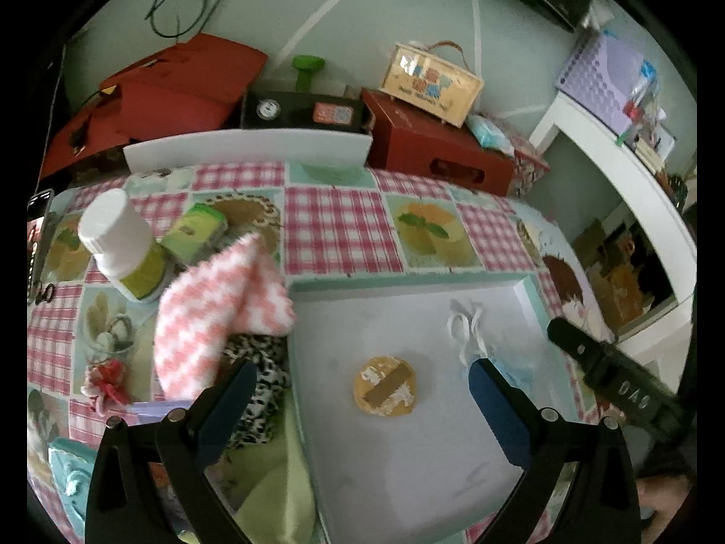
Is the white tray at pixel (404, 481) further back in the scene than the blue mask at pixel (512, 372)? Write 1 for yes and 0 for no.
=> 0
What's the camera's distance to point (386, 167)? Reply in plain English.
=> Point (386, 167) appears at a camera distance of 16.2 in.
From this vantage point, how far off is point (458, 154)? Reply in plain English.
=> Relative to the camera, point (458, 154) sits at a depth of 16.9 in.
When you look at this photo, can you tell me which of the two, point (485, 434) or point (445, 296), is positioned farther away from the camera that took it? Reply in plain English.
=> Of point (485, 434) and point (445, 296), the one farther from the camera is point (445, 296).
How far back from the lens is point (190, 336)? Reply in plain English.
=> Measured from the camera, point (190, 336) is 5.1 in away.
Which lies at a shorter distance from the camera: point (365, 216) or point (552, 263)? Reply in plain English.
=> In the comparison between point (365, 216) and point (552, 263), the closer to the camera is point (365, 216).
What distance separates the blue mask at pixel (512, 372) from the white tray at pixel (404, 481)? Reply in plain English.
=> distance from the blue mask at pixel (512, 372) to the white tray at pixel (404, 481) is roughly 5.5 in
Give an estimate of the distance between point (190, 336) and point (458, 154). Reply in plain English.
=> Point (458, 154) lies at a distance from point (190, 336) of about 20.0 in.
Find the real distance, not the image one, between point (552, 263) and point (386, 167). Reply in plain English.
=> Going straight from point (552, 263) to point (386, 167) covers 13.4 in.
